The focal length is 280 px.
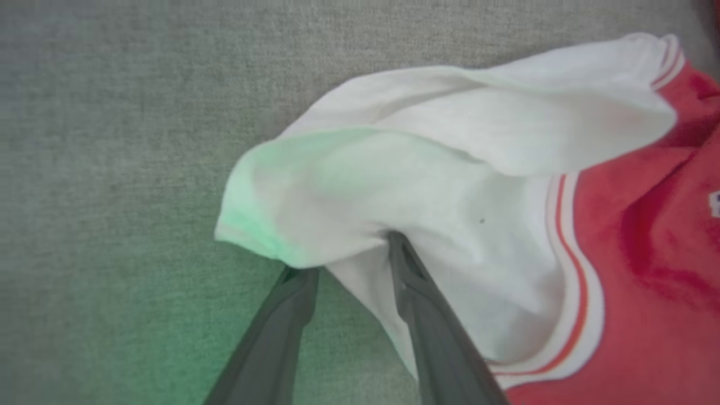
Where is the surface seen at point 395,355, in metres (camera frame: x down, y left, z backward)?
(0.058, -0.013, -0.097)

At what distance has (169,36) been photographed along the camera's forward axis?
81 mm

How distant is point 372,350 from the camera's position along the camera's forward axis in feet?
0.314

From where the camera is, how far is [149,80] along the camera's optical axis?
0.081 m

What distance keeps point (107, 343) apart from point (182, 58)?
0.304 feet

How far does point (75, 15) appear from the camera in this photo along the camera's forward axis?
7.8 centimetres

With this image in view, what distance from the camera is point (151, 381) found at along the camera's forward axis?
86 mm

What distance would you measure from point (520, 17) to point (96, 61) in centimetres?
13.9

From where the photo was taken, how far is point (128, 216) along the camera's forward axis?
8.2cm

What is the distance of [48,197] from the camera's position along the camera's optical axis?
3.09 inches

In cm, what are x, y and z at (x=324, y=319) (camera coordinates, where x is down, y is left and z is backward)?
(4.2, 1.1, -9.2)

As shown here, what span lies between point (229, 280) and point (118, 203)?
1.59 inches

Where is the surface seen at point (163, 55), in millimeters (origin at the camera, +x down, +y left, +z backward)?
(-41, 59, -81)

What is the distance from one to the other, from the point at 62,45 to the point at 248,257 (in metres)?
0.085

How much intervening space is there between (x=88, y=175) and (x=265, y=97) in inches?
2.28

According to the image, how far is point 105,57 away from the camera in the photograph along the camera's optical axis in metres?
0.079

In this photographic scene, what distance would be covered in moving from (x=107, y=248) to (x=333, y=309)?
0.072 metres

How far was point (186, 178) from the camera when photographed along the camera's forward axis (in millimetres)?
83
